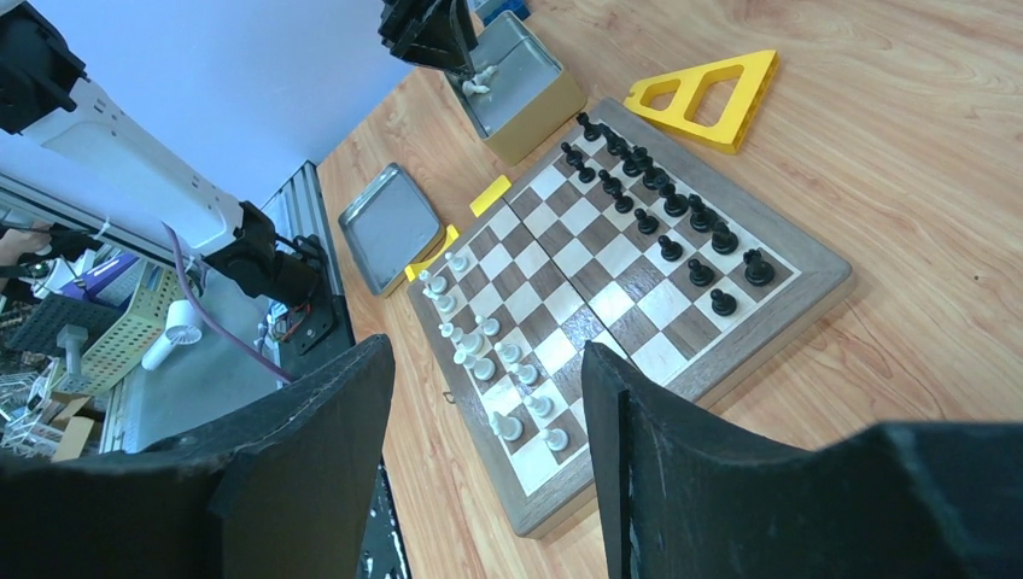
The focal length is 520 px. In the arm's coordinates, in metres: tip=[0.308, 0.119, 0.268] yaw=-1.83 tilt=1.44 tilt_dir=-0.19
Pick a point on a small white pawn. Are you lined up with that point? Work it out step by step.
Small white pawn: pixel (551, 434)
Spot straight below the gripper: (704, 487)
Gap right in the picture: about -0.093 m
Gap up in the picture: about 0.041 m
Picture right, in the arm's axes = (cos(yaw), sin(yaw)) = (cos(-1.83), sin(-1.83)) = (-0.256, -0.967)
Picture up, in the arm's axes = (-sin(yaw), cos(yaw)) = (0.967, -0.256)
Move = gap right * picture right + gap up * picture up = -0.093 * (-0.256, -0.967) + 0.041 * (0.967, -0.256) = (0.063, 0.079) m
Goal = tip + move = (0.308, 0.119) + (0.063, 0.079) = (0.371, 0.198) m
Length of the move = sqrt(0.063^2 + 0.079^2) = 0.101 m
Lined up (within 0.02 m)? 0.101 >= 0.02, so no
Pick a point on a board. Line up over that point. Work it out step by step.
Board: pixel (566, 276)
Spot straight below the gripper: (704, 487)
Gap right in the picture: about -0.076 m
Gap up in the picture: about 0.174 m
Picture right, in the arm's axes = (cos(yaw), sin(yaw)) = (cos(-1.83), sin(-1.83)) = (-0.256, -0.967)
Picture up, in the arm's axes = (-sin(yaw), cos(yaw)) = (0.967, -0.256)
Move = gap right * picture right + gap up * picture up = -0.076 * (-0.256, -0.967) + 0.174 * (0.967, -0.256) = (0.188, 0.029) m
Goal = tip + move = (0.308, 0.119) + (0.188, 0.029) = (0.496, 0.148) m
Length of the move = sqrt(0.188^2 + 0.029^2) = 0.190 m
Lined up before the move (within 0.02 m)? 0.190 >= 0.02, so no
